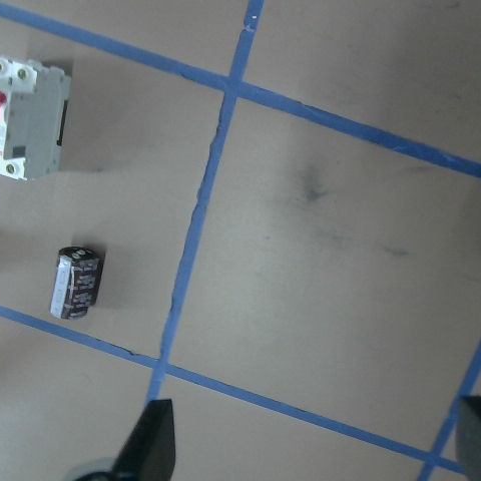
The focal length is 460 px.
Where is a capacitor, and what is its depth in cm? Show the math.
Location: (79, 265)
Endpoints: (71, 317), (82, 248)
Size in the image = √((82 - 71)² + (317 - 248)²) = 70 px
Physical size ≈ 5.5 cm
Depth = focal length × physical size / size in the image = 460 × 5.5 / 70 = 36.1 cm
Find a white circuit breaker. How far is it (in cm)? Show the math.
Location: (10, 112)
Endpoints: (0, 173), (15, 59)
Size in the image = √((15 - 0)² + (173 - 59)²) = 115 px
Physical size ≈ 7.8 cm
Depth = focal length × physical size / size in the image = 460 × 7.8 / 115 = 31.2 cm
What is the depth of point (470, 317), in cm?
35.5
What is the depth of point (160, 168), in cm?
35.5
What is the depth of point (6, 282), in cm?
39.6
